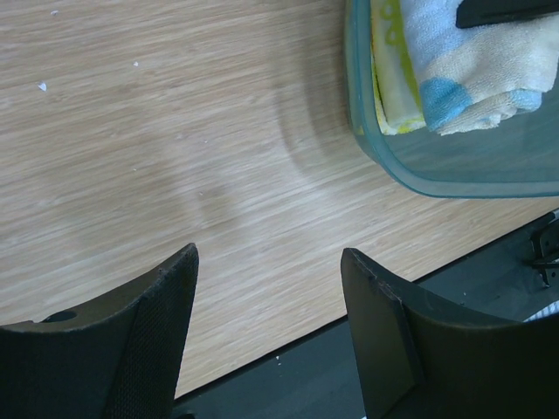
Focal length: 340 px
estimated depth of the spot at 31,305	251 millimeters
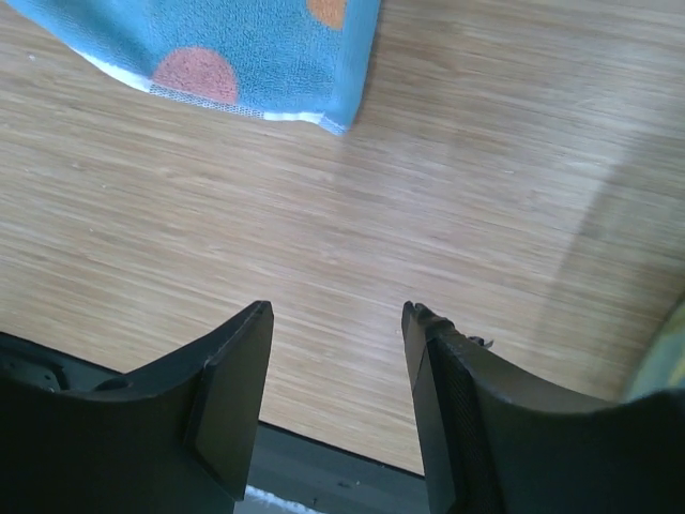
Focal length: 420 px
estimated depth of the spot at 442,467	95 millimeters
